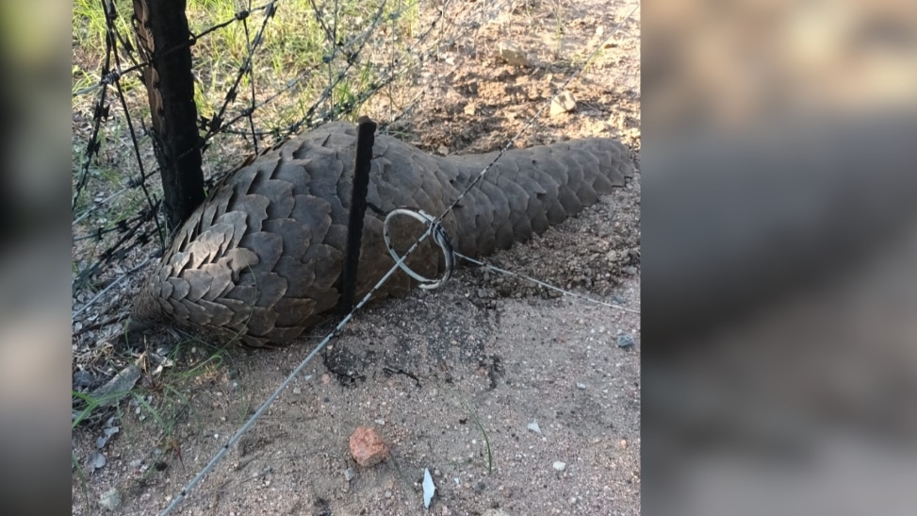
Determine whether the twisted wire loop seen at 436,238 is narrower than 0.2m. yep
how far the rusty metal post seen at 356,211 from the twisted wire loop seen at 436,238 Around 0.13m, point to point.
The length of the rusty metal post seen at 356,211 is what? Roughly 0.29m at its longest.
